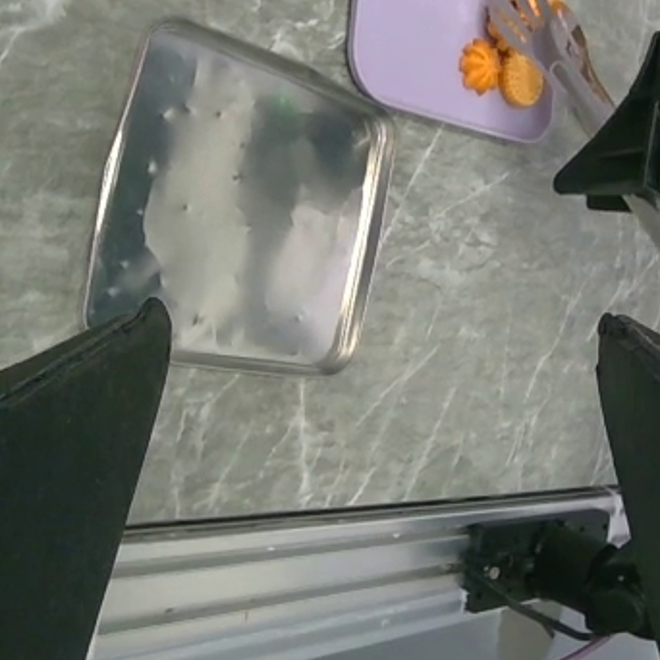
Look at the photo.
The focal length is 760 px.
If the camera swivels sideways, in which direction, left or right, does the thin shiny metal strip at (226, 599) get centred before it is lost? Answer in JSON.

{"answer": "left"}

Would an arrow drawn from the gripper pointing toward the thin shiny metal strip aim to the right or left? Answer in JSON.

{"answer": "left"}

